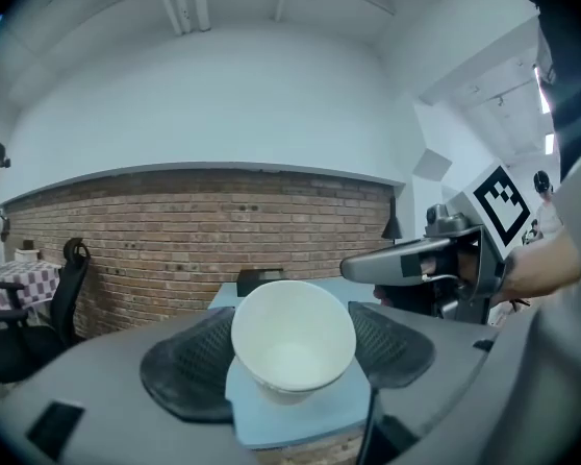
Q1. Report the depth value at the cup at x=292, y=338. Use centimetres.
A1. roughly 8.2 cm

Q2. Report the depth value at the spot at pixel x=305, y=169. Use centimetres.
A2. roughly 86.6 cm

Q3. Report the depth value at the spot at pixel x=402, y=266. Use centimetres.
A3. roughly 11.5 cm

